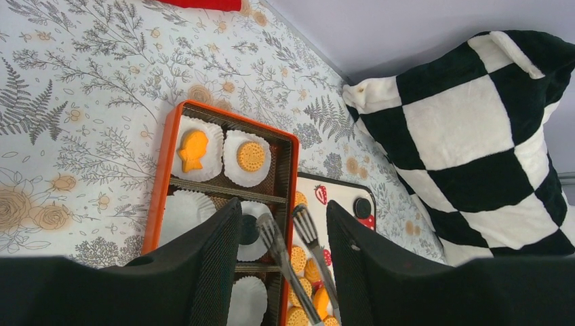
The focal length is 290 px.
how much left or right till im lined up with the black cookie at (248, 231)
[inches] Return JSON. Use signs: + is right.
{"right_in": -2.4}
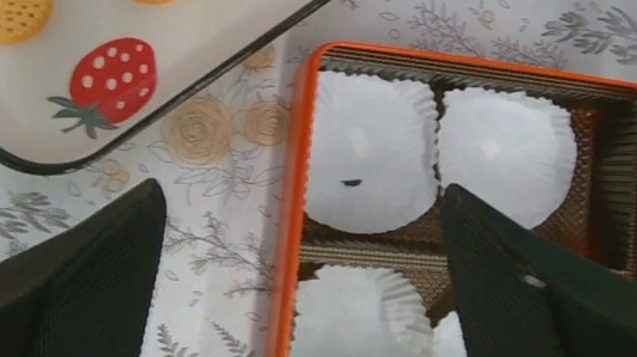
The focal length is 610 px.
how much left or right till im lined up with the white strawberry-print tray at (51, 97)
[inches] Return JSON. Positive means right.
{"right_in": -5.6}
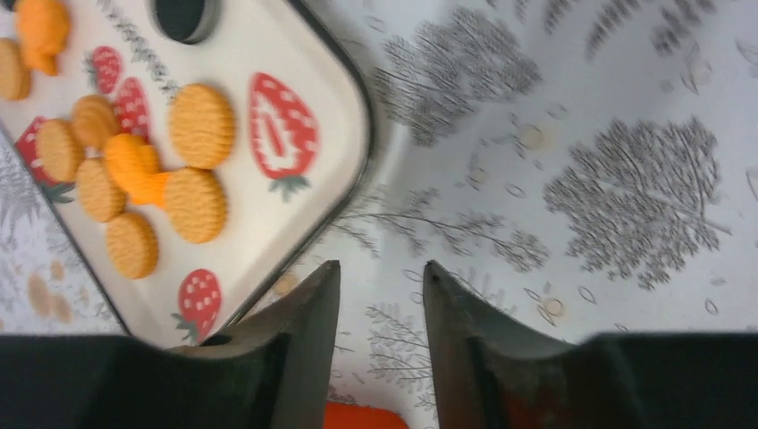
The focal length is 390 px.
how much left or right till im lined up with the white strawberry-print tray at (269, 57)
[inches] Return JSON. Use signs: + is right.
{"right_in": -2.4}
